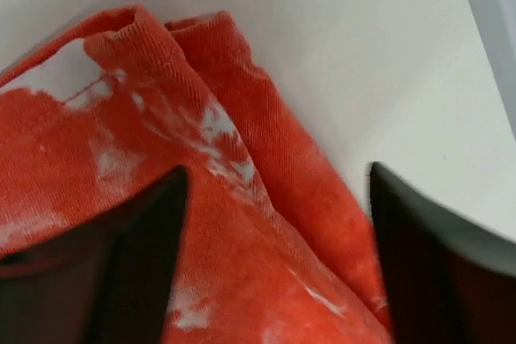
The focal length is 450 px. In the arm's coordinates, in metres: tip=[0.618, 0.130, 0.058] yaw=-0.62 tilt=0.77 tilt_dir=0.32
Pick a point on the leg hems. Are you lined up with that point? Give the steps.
Leg hems: at (192, 104)
Going straight down, the gripper lands at: (257, 161)
Gap right in the picture: about -0.022 m
Gap up in the picture: about 0.024 m
Picture right, in the arm's axes = (cos(yaw), sin(yaw)) = (cos(-0.62), sin(-0.62)) = (0.814, -0.581)
Picture up, in the arm's axes = (-sin(yaw), cos(yaw)) = (0.581, 0.814)
Move = gap right * picture right + gap up * picture up = -0.022 * (0.814, -0.581) + 0.024 * (0.581, 0.814) = (-0.004, 0.032) m
New position = tip + move = (0.618, 0.130) + (-0.004, 0.032) = (0.614, 0.162) m
Length of the move = sqrt((-0.004)^2 + 0.032^2) = 0.032 m
Lined up (within 0.02 m)? 0.032 >= 0.02, so no
